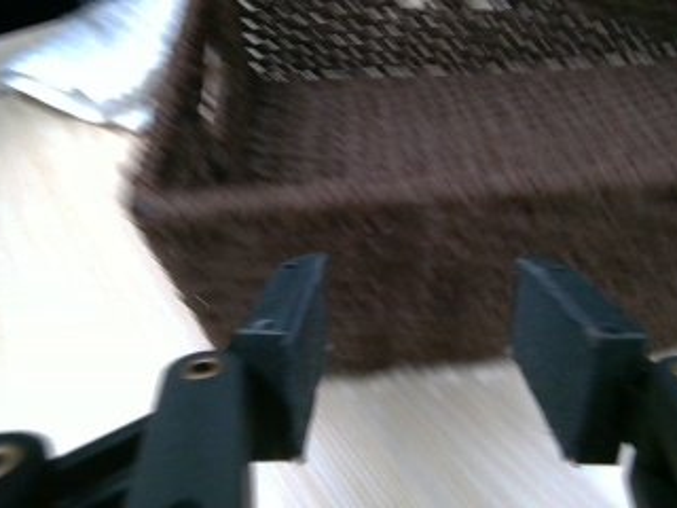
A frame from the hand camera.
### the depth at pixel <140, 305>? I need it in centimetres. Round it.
26 centimetres

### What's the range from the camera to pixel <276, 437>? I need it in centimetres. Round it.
7 centimetres

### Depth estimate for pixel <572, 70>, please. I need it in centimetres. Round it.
37 centimetres

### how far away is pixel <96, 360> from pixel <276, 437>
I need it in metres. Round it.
0.20 metres

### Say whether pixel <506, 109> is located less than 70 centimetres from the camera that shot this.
yes

